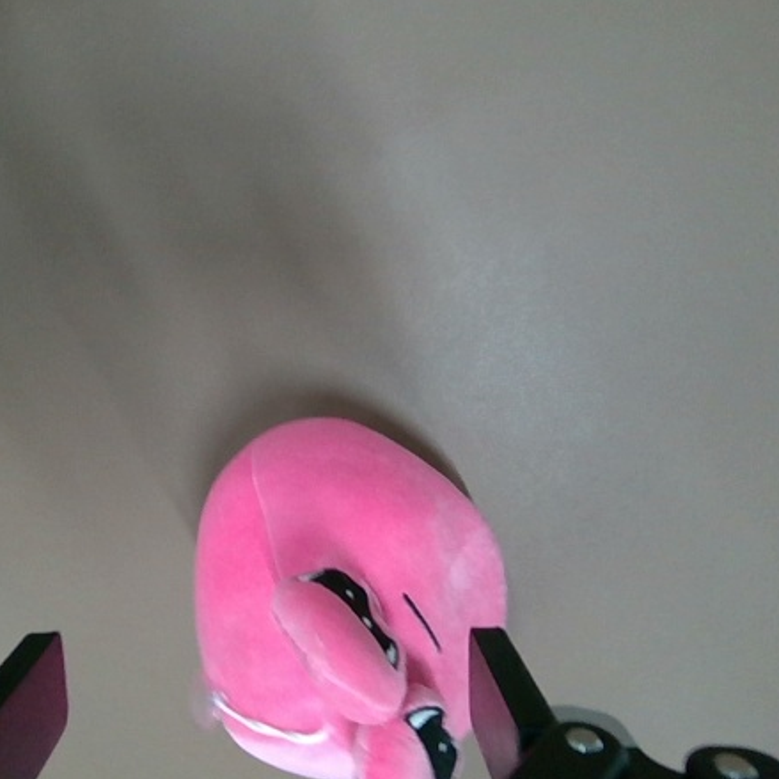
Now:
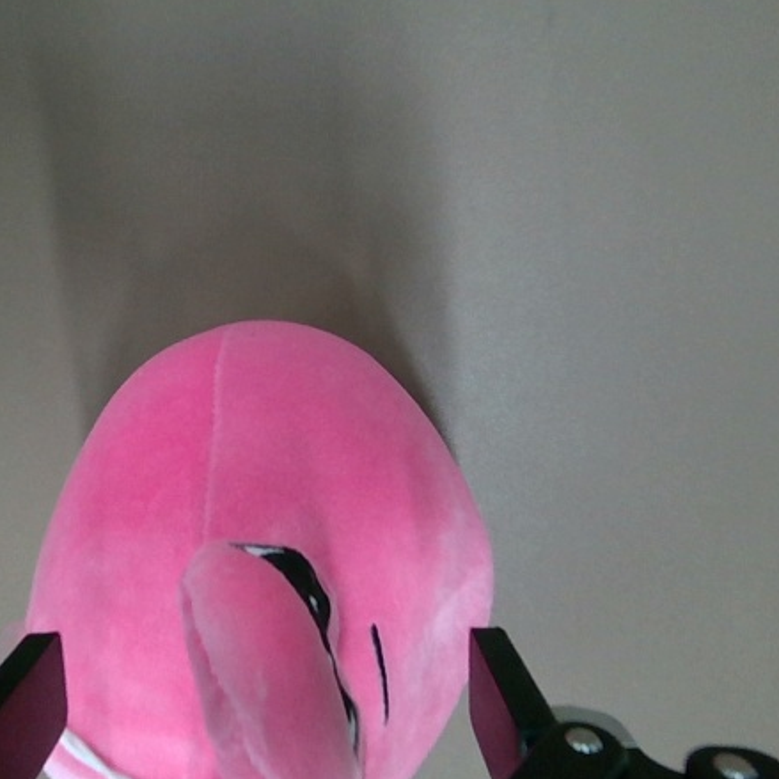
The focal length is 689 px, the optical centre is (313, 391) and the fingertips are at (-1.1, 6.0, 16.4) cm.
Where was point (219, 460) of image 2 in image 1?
[273, 532]
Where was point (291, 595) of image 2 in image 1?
[334, 596]
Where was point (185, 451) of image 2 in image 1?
[252, 534]
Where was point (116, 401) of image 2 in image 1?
[204, 517]
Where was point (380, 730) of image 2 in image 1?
[437, 656]
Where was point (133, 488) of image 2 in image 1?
[232, 568]
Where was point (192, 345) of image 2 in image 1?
[235, 465]
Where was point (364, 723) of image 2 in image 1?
[420, 653]
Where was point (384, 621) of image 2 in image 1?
[410, 589]
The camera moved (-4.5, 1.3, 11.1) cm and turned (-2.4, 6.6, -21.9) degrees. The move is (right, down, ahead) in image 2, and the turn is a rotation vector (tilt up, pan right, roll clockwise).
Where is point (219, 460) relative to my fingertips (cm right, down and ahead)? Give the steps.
In image 1: (273, 532)
Lens distortion: small
With the camera's turn undone = (273, 532) rotated by (2.4, -6.6, 21.9) degrees = (150, 465)
Disparity in x = 150 - 219 = -69 px
Pixels from centre = 150 - 313 = -163 px
Depth = (focal length * move right - pixels from centre * move ahead) / disparity = (689 * (-4.5) - (-163) * 11.1) / (-69) = (-3100.5 - (-1809.3)) / (-69) = -1291.2 / (-69) = 18.7 cm
Right of the camera = (x - centre x) * depth / focal length = (219 - 313) * 18.7 / 689 = -2.6 cm
Down from the camera = (y - centre y) * depth / focal length = (460 - 391) * 18.7 / 689 = 1.9 cm
Offset = (right, down, depth) - fingertips = (-2.6, 1.9, 18.7) - (-1.1, 6.0, 16.4) = (-1.5, -4.1, 2.3) cm
Between the fingers? no
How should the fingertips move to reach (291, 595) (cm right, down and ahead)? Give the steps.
In image 1: (334, 596)
Lens distortion: small
With the camera's turn undone = (334, 596) rotated by (2.4, -6.6, 21.9) degrees = (184, 545)
Disparity in x = 184 - 291 = -107 px
Pixels from centre = 184 - 313 = -129 px
Depth = (focal length * move right - pixels from centre * move ahead) / disparity = (689 * (-4.5) - (-129) * 11.1) / (-107) = (-3100.5 - (-1431.9)) / (-107) = -1668.6 / (-107) = 15.6 cm
Right of the camera = (x - centre x) * depth / focal length = (291 - 313) * 15.6 / 689 = -0.5 cm
Down from the camera = (y - centre y) * depth / focal length = (595 - 391) * 15.6 / 689 = 4.6 cm
Offset = (right, down, depth) - fingertips = (-0.5, 4.6, 15.6) - (-1.1, 6.0, 16.4) = (0.6, -1.4, -0.8) cm
Between the fingers? maybe
